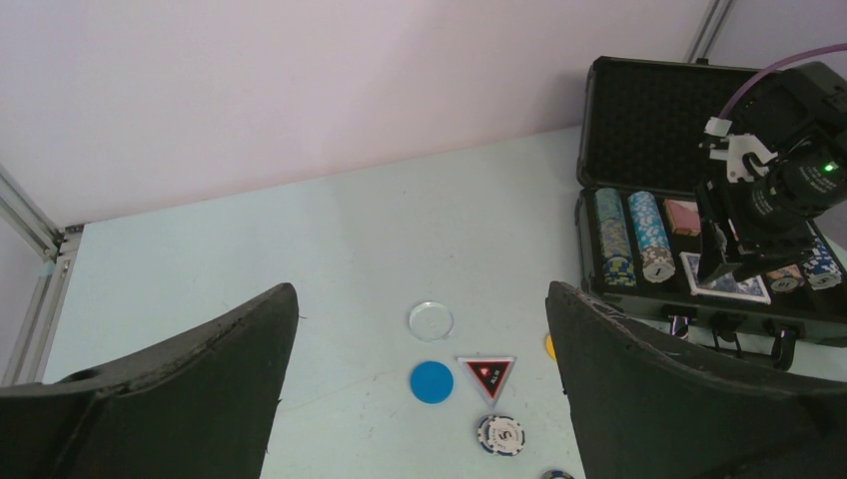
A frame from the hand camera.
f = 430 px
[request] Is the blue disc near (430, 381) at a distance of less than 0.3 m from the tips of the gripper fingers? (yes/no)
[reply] No
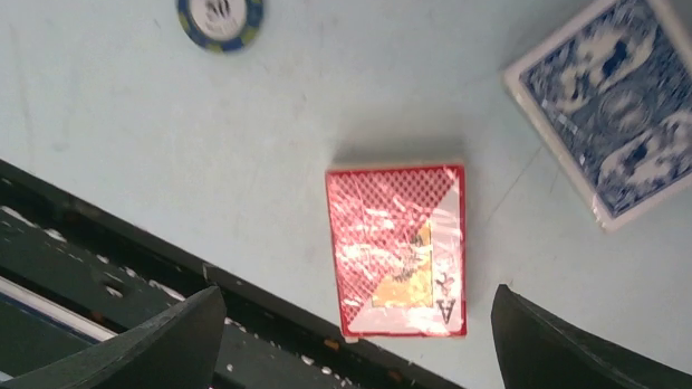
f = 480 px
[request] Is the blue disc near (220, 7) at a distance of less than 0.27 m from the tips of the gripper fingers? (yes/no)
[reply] Yes
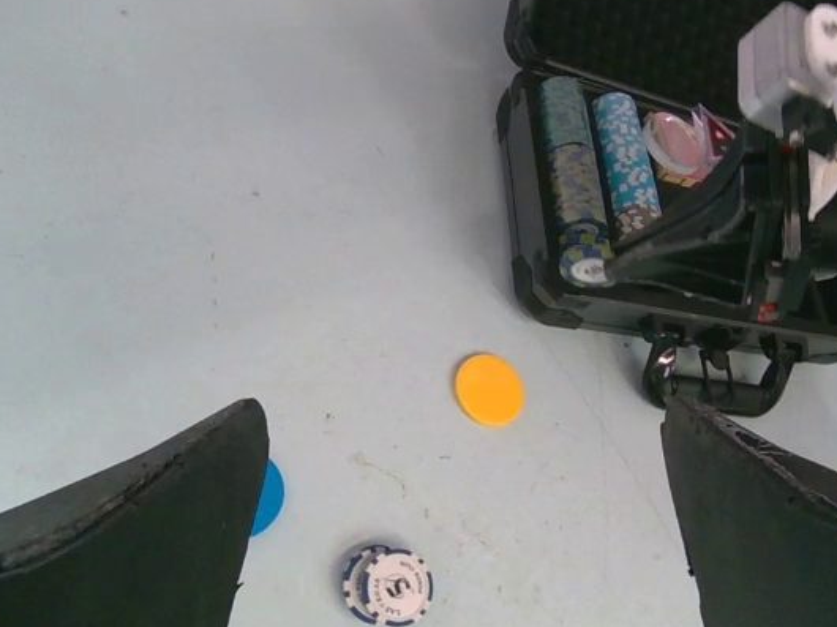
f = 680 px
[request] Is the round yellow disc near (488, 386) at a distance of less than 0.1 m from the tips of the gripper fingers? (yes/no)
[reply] No
